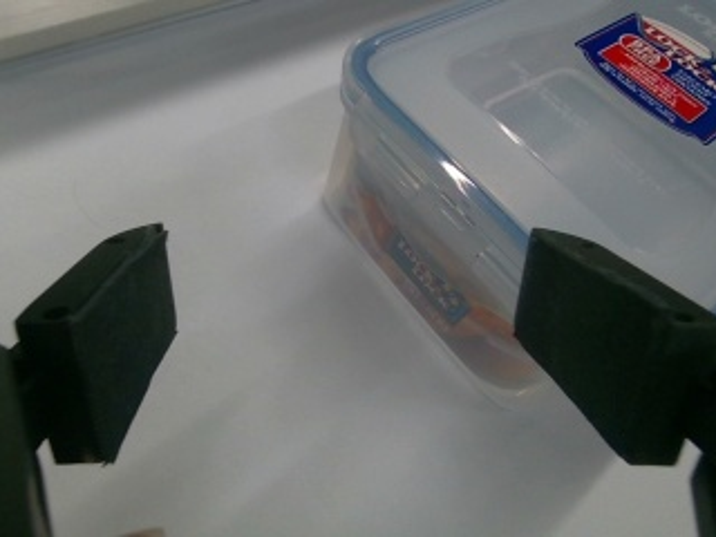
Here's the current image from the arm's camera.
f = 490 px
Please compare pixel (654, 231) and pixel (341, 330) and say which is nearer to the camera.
Pixel (654, 231).

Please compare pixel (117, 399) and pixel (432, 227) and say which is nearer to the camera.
Pixel (117, 399).

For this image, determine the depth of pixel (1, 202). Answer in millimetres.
160 mm.

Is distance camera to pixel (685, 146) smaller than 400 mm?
Yes.

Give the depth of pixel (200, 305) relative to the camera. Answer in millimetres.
161 mm.

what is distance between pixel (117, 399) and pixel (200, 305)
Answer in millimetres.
87 mm.

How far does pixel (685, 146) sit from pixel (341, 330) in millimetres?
120 mm.

